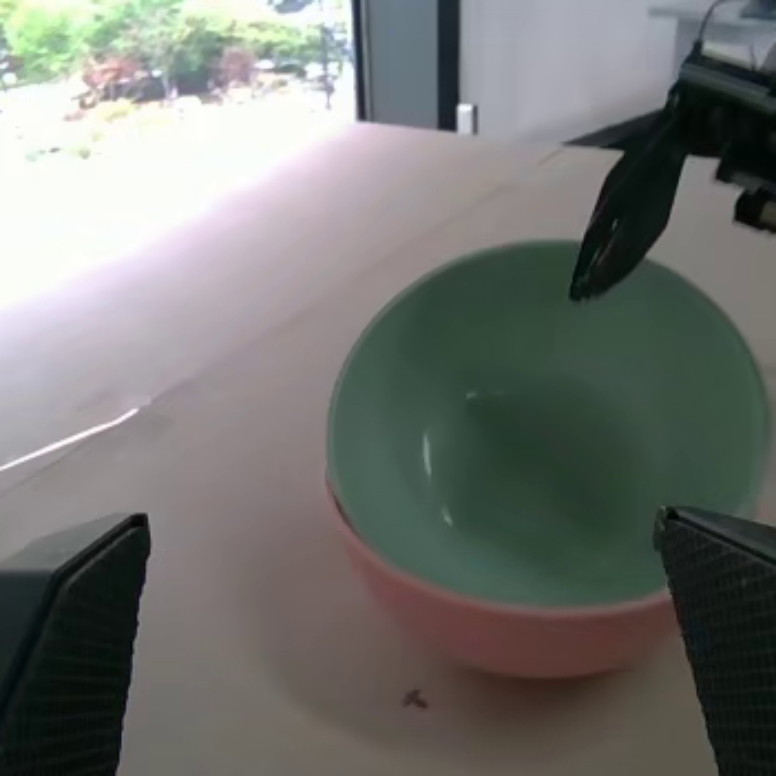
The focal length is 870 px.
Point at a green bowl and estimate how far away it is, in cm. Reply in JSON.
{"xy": [514, 425], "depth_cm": 31.7}
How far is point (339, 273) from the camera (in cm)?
57.8
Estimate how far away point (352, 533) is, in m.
0.26
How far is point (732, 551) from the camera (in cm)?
8.7
